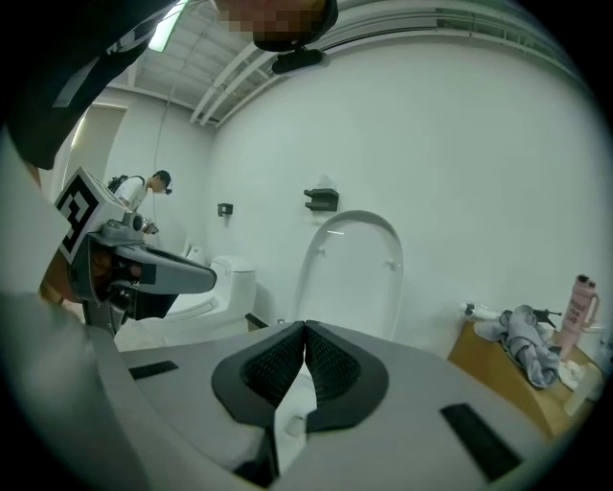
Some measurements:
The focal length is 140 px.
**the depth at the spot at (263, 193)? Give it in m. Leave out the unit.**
1.121

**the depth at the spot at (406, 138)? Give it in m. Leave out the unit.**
0.526

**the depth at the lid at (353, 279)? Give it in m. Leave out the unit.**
0.502

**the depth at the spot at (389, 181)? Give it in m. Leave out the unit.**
0.602

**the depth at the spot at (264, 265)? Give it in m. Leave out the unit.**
1.118

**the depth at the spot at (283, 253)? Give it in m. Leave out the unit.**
1.007

